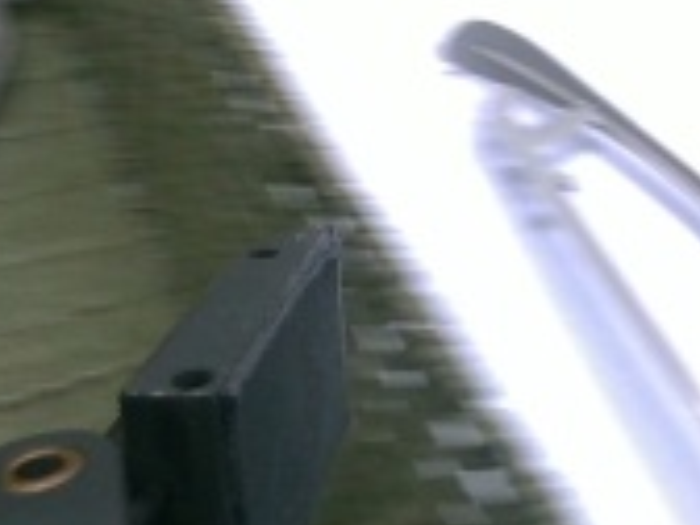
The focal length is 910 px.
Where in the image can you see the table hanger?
(643, 289)

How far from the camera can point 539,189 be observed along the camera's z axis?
1.224 ft

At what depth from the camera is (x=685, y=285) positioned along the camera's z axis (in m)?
0.355

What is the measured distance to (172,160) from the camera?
0.884 feet

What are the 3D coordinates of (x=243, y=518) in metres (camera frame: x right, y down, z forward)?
(-0.008, 0.020, 0.074)

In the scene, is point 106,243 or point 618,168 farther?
point 618,168

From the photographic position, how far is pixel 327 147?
0.622 feet

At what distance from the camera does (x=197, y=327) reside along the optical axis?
83 mm

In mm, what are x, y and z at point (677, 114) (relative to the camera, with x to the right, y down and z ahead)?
(162, -73, 426)

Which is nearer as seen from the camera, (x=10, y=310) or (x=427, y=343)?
(x=427, y=343)

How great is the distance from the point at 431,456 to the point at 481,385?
21mm

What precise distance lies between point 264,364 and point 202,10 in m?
0.161

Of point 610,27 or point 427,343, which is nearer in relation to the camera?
point 427,343

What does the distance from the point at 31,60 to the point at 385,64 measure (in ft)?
0.460

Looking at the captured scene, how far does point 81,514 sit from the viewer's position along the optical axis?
2.64 inches

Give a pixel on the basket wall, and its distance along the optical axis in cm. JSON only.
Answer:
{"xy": [160, 81], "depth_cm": 26.3}

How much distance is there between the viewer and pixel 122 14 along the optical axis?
0.284 meters

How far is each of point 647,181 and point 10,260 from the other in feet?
0.833

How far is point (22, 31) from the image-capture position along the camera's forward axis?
35.9 cm
